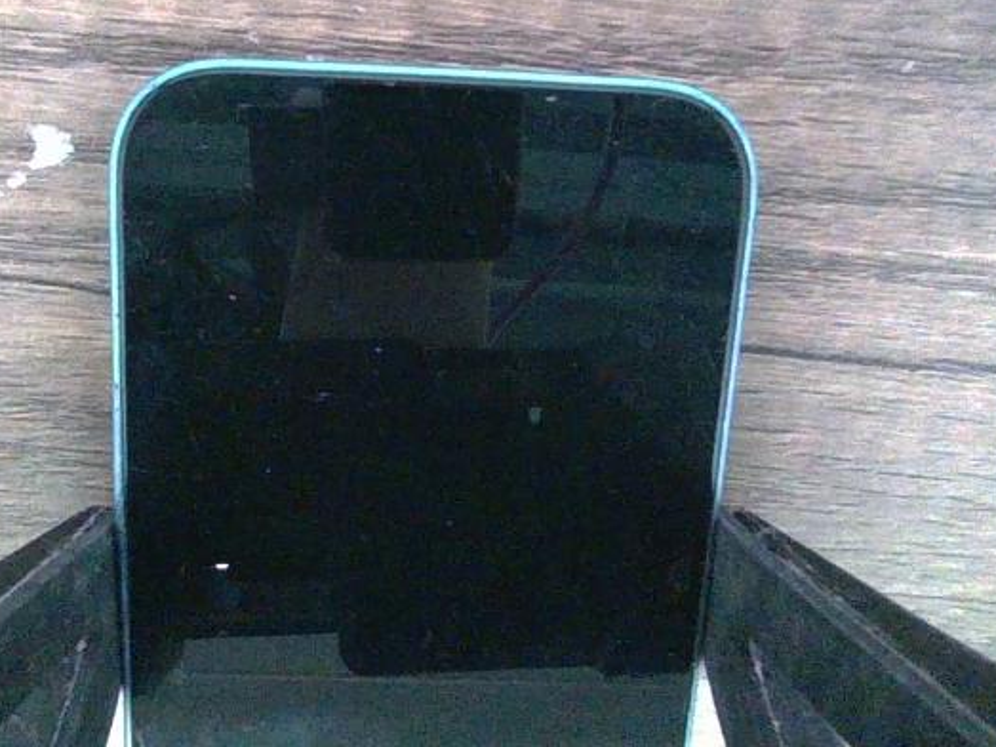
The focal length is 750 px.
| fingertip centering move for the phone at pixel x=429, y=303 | 1 millimetre right / 34 millimetres up |
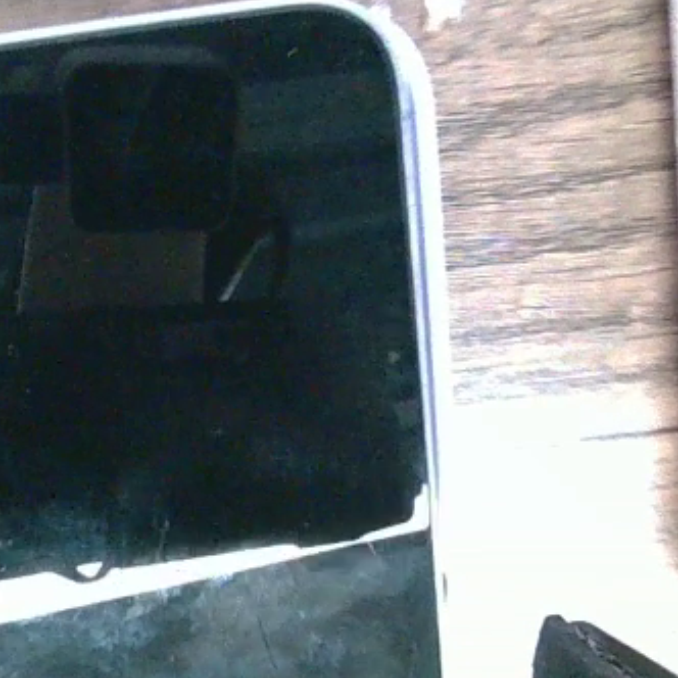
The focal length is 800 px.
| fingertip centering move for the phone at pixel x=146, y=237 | 11 millimetres left / 46 millimetres up |
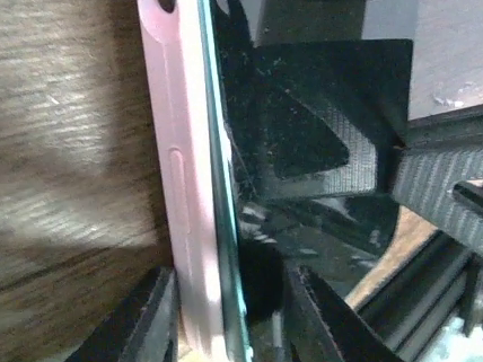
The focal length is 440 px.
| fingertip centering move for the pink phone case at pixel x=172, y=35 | 10 millimetres left / 55 millimetres up |
